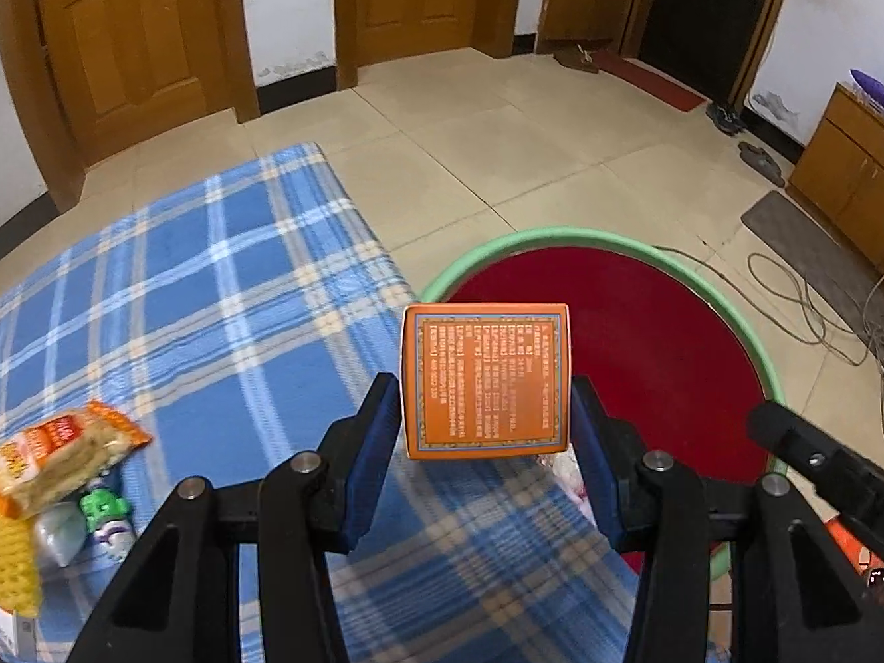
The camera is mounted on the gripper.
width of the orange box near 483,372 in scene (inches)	2
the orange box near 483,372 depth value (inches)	4
